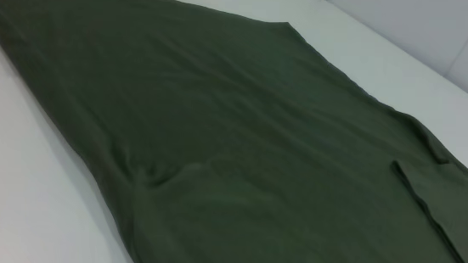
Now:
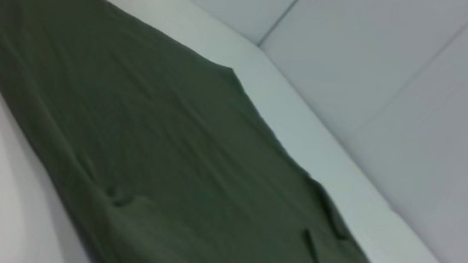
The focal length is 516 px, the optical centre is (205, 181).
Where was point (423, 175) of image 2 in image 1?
out of view
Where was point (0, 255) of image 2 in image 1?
out of view
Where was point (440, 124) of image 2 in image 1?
out of view
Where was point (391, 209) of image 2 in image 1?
out of view
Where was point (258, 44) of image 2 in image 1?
out of view
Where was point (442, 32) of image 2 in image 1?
out of view
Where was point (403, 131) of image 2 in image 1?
out of view
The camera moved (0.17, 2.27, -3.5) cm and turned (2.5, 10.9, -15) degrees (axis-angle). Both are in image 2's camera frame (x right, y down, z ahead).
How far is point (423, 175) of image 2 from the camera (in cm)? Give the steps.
Same point in image 1: out of view, so can't triangulate
Depth: about 100.7 cm
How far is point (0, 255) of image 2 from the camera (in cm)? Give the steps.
Same point in image 1: out of view, so can't triangulate
Depth: about 26.5 cm
